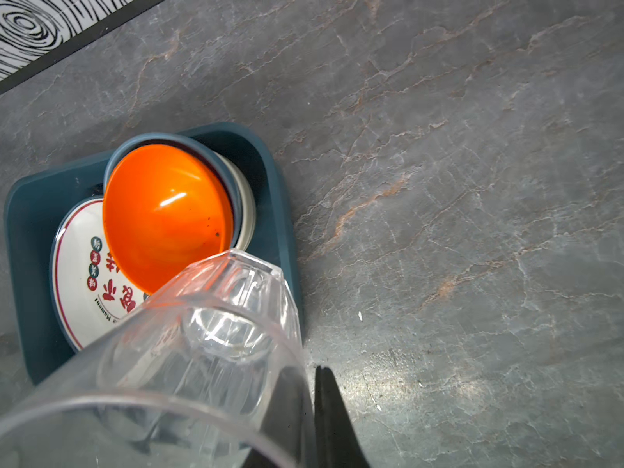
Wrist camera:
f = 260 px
Where in the image do you see a blue bowl, and how far from the camera (in mm)?
Answer:
(x=152, y=139), 196 mm
Tell me the distance from the viewpoint to the surface at (x=333, y=309). (Unit: mm)
Answer:
approx. 279 mm
